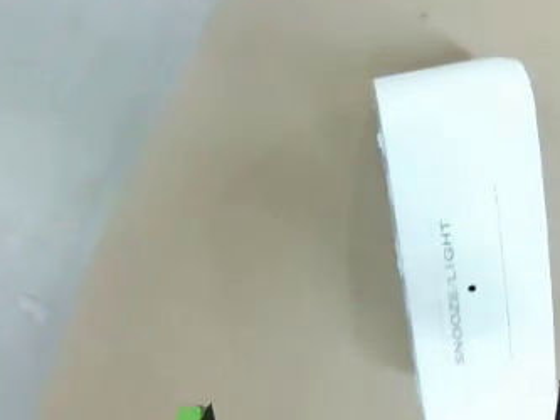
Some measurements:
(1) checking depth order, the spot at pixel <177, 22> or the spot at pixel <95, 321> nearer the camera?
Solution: The spot at pixel <95, 321>.
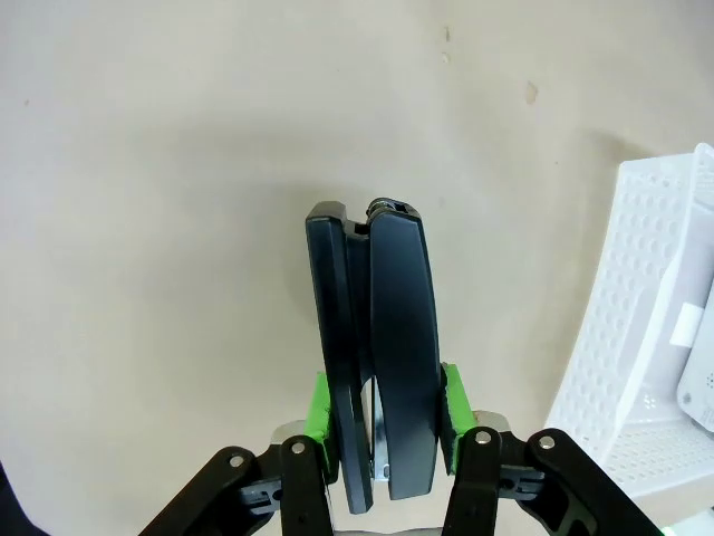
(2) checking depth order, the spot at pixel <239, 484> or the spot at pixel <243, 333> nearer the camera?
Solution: The spot at pixel <239, 484>.
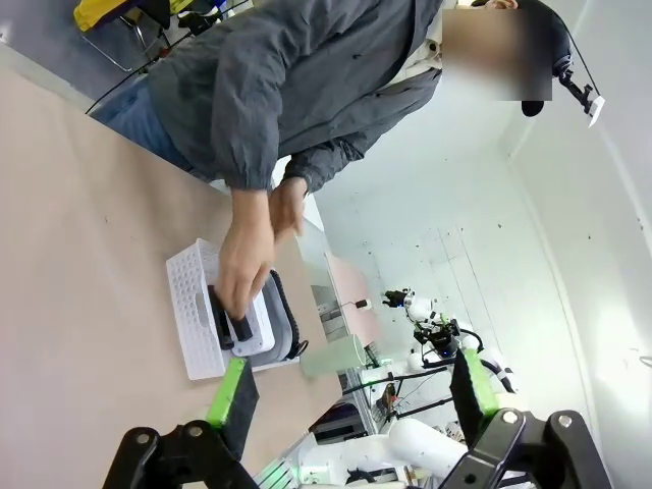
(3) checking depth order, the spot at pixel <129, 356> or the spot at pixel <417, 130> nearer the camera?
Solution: The spot at pixel <129, 356>.
